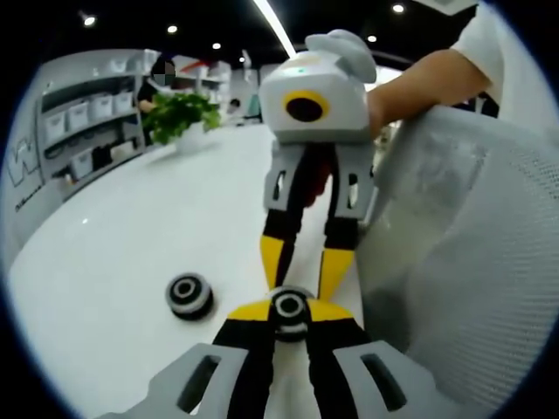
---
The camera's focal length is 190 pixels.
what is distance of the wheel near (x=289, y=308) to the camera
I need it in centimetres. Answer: approx. 11.8 cm
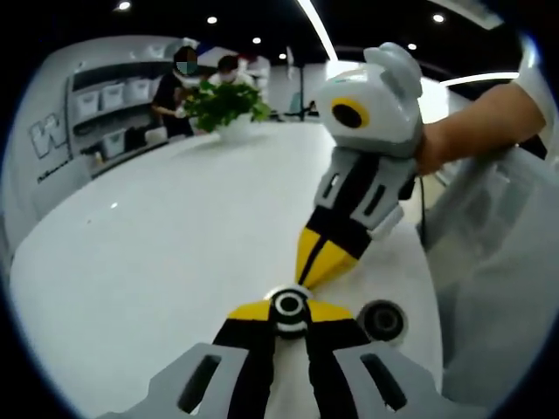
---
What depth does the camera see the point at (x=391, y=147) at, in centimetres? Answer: approx. 11.1 cm
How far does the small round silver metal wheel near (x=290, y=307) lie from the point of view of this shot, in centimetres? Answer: approx. 12.1 cm
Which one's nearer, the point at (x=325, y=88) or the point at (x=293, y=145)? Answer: the point at (x=325, y=88)
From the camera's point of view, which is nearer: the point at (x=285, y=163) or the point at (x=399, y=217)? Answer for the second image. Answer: the point at (x=399, y=217)
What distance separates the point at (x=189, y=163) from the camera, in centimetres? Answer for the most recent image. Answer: approx. 51.1 cm
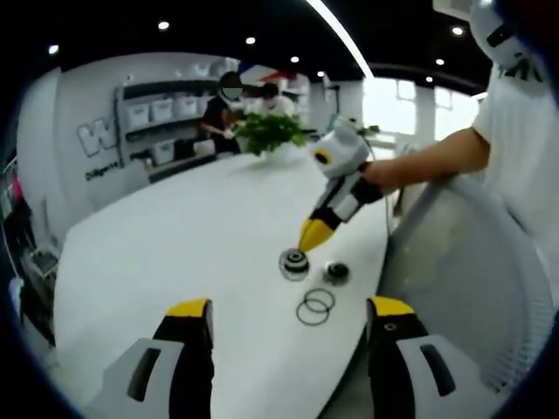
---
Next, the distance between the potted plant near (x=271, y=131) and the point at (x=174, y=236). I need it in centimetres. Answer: approx. 66.9 cm
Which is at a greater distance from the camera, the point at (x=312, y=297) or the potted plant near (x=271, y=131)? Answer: the potted plant near (x=271, y=131)
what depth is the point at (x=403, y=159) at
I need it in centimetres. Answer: approx. 25.6 cm
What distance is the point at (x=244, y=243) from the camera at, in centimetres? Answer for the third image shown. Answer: approx. 38.1 cm
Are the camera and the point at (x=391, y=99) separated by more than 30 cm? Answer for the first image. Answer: no
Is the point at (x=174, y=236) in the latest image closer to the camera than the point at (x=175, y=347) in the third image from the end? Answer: no
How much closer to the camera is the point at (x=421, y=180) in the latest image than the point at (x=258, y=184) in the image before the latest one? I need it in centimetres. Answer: 9.3 cm
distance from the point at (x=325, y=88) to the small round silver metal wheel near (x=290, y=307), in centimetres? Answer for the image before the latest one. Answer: approx. 15.5 cm
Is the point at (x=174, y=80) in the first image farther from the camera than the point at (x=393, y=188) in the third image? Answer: yes
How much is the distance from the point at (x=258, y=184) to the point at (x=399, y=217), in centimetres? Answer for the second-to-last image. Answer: approx. 27.6 cm
